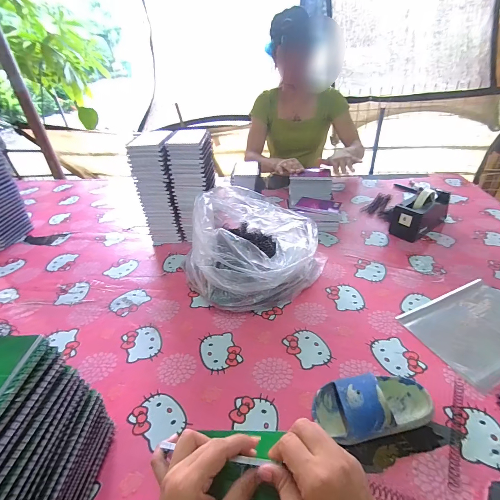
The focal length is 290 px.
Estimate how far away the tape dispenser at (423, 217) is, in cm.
83.9
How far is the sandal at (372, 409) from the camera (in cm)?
42.3
